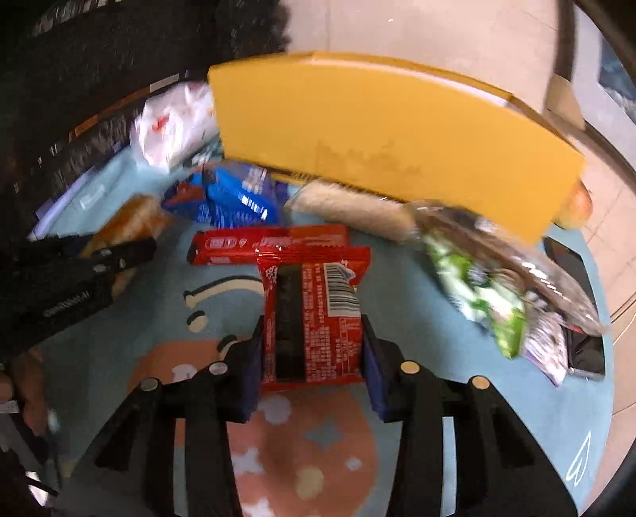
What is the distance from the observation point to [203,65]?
34.8cm

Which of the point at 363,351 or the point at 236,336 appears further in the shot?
the point at 236,336

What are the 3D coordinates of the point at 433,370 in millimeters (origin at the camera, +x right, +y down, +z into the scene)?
(70, 65, 122)

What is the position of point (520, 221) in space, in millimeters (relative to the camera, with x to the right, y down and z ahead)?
(163, -31, 142)

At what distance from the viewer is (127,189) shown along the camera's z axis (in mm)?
252

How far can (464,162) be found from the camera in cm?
13.7

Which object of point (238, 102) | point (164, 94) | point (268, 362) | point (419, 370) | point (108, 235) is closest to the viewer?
point (419, 370)

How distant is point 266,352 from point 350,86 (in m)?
0.166

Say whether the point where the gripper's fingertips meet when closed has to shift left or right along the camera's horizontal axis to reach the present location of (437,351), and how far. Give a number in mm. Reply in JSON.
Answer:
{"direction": "right", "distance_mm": 73}

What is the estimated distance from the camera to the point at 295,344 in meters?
0.094

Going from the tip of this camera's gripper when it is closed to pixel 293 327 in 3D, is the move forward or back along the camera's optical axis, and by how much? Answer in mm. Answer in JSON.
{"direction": "back", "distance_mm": 32}

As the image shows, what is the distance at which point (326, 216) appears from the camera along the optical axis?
0.188m

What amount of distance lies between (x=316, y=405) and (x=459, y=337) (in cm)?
9.9

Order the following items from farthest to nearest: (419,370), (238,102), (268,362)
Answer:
(238,102) → (268,362) → (419,370)

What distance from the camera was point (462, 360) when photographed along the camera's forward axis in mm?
123

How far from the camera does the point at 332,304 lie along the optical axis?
0.102 meters

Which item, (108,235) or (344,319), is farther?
(108,235)

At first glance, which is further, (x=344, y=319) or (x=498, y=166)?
(x=498, y=166)

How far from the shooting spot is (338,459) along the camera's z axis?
0.094m

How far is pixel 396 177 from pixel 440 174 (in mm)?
36

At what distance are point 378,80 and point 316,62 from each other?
0.046 metres

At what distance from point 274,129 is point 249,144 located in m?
0.038

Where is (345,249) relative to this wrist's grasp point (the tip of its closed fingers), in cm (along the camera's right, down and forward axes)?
(1.5, -4.2, 0.1)

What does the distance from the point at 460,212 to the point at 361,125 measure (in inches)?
3.60

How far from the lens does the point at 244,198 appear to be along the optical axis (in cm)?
16.3

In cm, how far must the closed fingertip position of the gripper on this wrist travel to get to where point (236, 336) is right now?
5.1

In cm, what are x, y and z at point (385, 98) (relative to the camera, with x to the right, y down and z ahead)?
(4.6, -10.7, 13.1)
